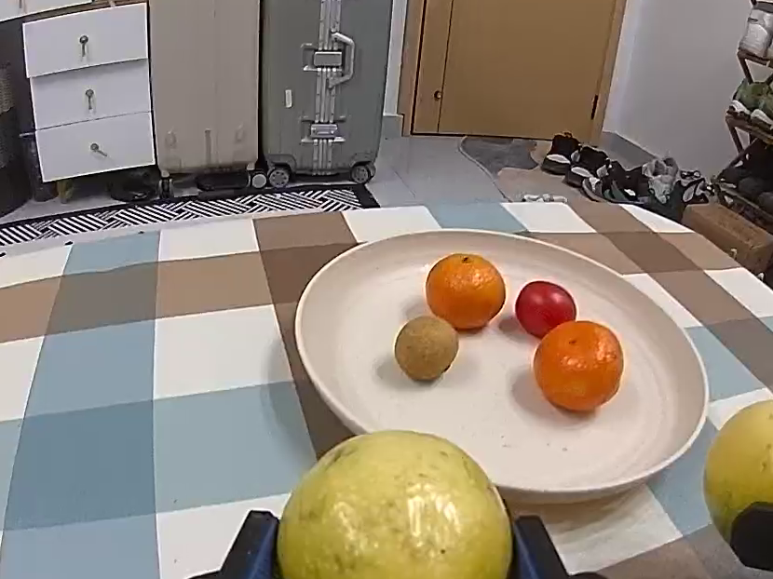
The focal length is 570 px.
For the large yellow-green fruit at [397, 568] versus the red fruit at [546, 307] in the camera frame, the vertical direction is down.
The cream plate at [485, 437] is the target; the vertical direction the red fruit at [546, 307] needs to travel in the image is down.
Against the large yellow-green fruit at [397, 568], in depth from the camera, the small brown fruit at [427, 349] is farther.
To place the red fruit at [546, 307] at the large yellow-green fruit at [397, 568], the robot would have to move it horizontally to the left in the image.
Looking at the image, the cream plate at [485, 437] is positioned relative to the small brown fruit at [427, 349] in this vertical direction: down.
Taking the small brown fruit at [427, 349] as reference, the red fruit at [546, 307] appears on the right side in the photo.
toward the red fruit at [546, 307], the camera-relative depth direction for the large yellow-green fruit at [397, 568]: farther
